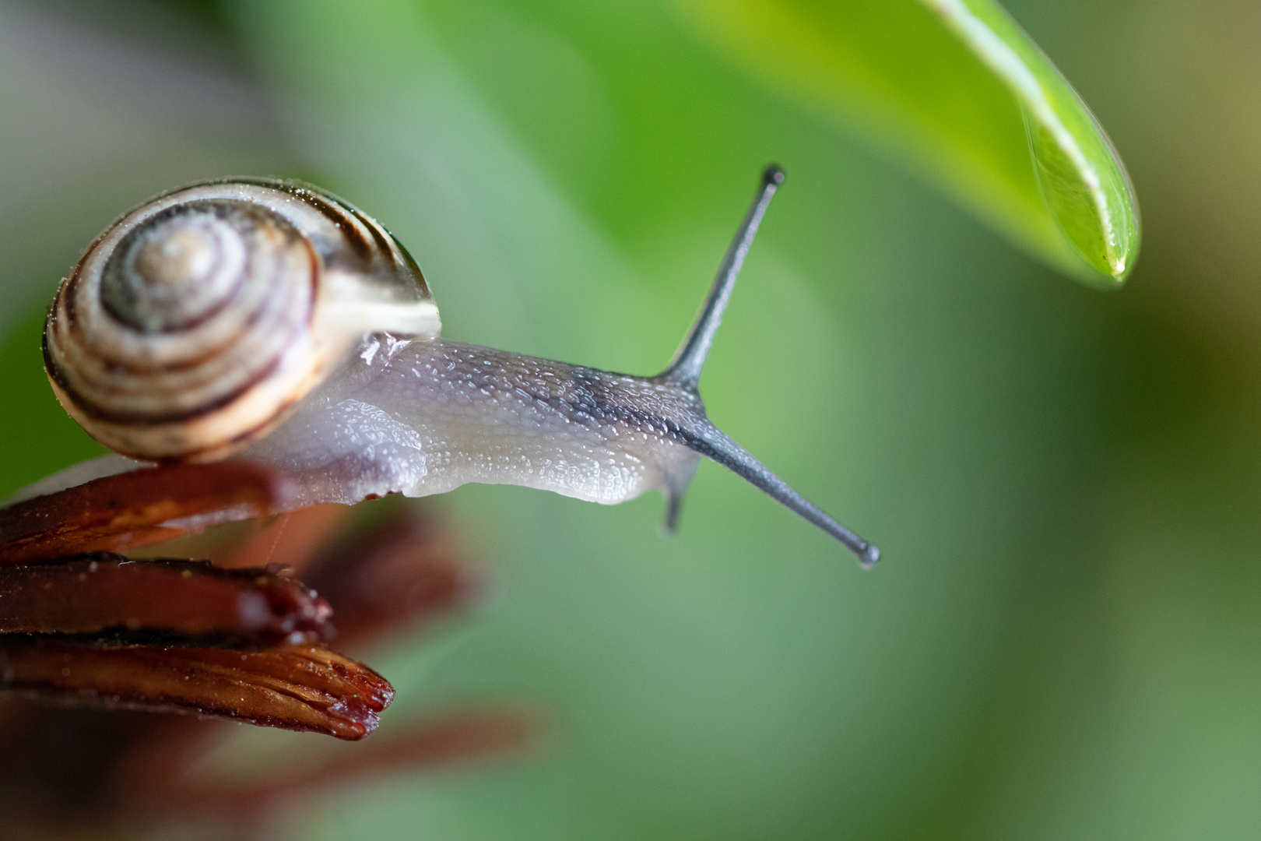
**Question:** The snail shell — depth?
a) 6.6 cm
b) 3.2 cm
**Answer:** a

